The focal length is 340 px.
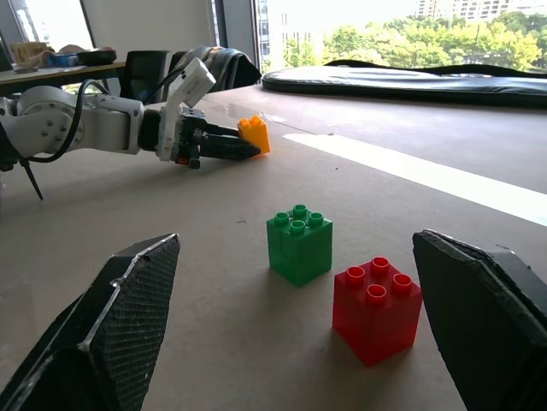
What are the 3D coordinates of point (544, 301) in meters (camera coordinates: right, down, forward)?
(0.051, 0.018, 0.061)

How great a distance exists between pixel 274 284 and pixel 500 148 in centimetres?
33.0

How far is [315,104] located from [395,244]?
47.7cm

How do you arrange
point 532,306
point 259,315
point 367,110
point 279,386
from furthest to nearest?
1. point 367,110
2. point 259,315
3. point 279,386
4. point 532,306

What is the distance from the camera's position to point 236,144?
0.41 meters

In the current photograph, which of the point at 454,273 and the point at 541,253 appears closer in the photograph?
the point at 454,273

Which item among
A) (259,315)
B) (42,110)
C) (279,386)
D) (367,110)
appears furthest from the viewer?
(367,110)

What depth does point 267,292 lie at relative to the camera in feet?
0.71

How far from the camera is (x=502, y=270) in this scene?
6.8 cm

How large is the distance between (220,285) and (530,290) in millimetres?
187

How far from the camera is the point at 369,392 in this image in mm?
150

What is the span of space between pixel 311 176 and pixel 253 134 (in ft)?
0.36

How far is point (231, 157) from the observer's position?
41.3 cm

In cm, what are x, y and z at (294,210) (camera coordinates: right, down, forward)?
(1.8, 0.4, 22.8)

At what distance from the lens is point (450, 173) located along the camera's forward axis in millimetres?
339

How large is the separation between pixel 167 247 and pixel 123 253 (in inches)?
0.55

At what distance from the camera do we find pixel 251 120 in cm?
43.2

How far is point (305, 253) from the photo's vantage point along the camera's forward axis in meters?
0.21

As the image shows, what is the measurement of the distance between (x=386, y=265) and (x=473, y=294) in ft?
0.34

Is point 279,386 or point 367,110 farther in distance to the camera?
point 367,110

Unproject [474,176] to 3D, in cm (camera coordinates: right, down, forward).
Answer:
(20.4, -2.7, 32.9)

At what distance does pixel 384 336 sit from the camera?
0.517ft

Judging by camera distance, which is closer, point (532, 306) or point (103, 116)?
point (532, 306)
